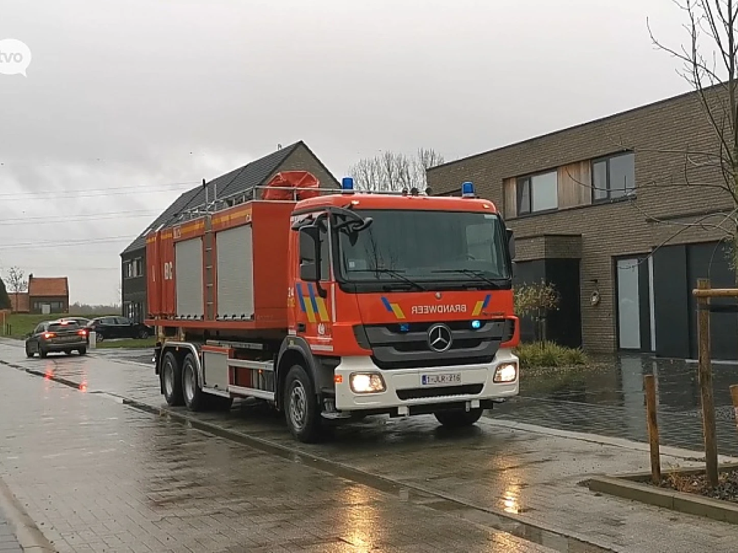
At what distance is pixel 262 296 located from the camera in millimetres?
12163

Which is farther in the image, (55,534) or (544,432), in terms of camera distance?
(544,432)

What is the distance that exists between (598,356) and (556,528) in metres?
17.5

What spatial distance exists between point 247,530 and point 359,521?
844mm

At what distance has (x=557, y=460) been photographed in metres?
9.44

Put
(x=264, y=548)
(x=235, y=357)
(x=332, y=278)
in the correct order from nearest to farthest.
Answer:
(x=264, y=548) → (x=332, y=278) → (x=235, y=357)

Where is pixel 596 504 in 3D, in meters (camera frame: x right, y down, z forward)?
(1.79, 1.80, 7.35)

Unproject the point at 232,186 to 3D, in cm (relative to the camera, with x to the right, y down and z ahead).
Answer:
(-810, -535, 5653)

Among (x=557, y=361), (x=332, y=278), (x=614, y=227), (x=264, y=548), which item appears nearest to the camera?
(x=264, y=548)

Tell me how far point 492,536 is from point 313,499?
6.70 feet

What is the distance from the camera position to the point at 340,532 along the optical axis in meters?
6.85

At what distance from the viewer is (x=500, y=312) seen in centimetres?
1099

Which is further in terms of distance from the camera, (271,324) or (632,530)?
(271,324)

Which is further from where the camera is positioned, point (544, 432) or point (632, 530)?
point (544, 432)

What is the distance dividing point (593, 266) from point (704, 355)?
18486mm

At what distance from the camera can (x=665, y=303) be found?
22.1m

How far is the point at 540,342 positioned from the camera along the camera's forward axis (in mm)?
20876

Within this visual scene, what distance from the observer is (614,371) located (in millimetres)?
19006

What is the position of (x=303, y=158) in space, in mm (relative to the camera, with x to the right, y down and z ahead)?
(-3626, -6546, 52758)

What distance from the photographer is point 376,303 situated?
1042cm

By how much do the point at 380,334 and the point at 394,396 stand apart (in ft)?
2.33

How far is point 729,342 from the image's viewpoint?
2025cm

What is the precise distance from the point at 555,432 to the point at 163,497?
194 inches
